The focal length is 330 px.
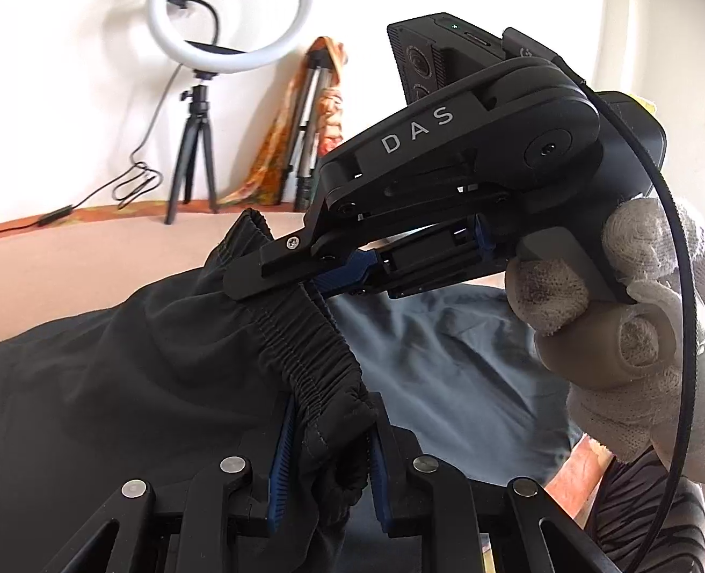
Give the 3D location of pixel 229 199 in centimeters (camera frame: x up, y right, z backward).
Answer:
(15.1, -20.5, -52.3)

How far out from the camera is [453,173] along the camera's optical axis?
0.247ft

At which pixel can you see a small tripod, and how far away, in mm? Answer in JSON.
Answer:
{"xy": [192, 136], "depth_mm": 405}

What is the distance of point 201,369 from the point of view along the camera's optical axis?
12.0 centimetres

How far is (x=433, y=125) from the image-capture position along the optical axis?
67 mm

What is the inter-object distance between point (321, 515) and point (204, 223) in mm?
442

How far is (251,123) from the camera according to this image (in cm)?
51.3

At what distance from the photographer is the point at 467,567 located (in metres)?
0.039

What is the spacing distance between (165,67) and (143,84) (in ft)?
0.145

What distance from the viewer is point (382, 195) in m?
0.080

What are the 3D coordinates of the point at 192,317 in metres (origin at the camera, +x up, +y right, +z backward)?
(-0.012, -0.066, -0.126)

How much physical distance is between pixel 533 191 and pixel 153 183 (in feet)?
1.888

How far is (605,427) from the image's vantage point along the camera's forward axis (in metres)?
0.073

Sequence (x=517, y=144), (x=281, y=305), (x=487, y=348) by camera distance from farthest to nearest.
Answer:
(x=487, y=348) → (x=281, y=305) → (x=517, y=144)

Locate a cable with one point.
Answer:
(132, 186)

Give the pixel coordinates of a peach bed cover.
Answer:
(41, 261)

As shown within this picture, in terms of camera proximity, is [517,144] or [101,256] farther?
[101,256]

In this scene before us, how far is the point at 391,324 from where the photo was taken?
0.973 feet

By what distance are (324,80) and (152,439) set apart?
0.521 metres

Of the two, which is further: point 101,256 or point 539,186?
point 101,256

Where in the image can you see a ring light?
[159,19]
